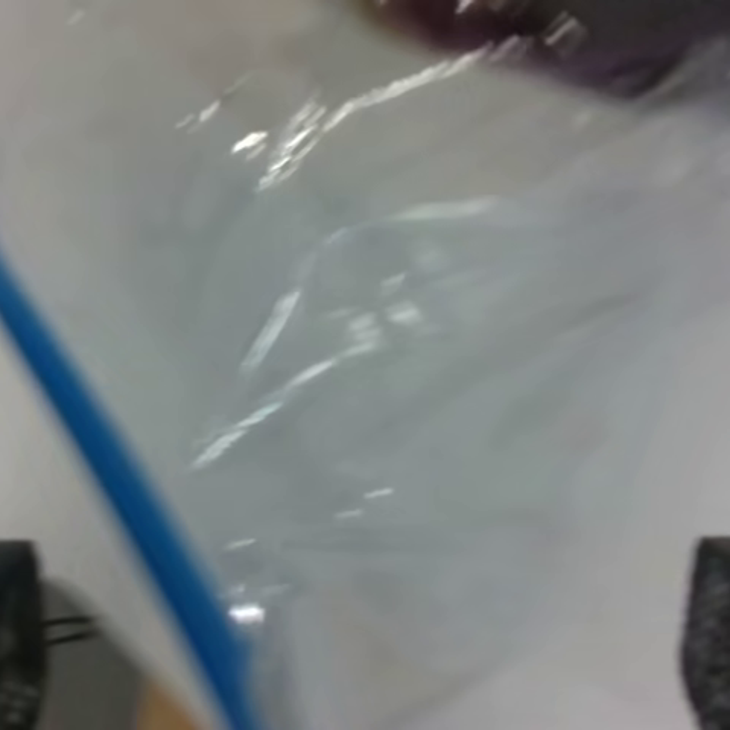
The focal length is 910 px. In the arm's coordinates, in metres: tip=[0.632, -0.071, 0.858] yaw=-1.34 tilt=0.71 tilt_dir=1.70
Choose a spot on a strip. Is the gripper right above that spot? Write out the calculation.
Strip: pixel (44, 367)
Where the gripper would land: (702, 370)
Error right in the picture ~ -0.287 m
Error up in the picture ~ -0.062 m
Picture right, in the arm's axes = (cos(yaw), sin(yaw)) = (cos(-1.34), sin(-1.34)) = (0.229, -0.973)
Picture up, in the arm's axes = (-sin(yaw), cos(yaw)) = (0.973, 0.229)
Move = error right * picture right + error up * picture up = -0.287 * (0.229, -0.973) + (-0.062) * (0.973, 0.229) = (-0.126, 0.265) m
New position = tip + move = (0.632, -0.071) + (-0.126, 0.265) = (0.506, 0.194) m
Length of the move = sqrt((-0.126)**2 + 0.265**2) = 0.293 m
Lined up (within 0.02 m)? 0.293 >= 0.02, so no
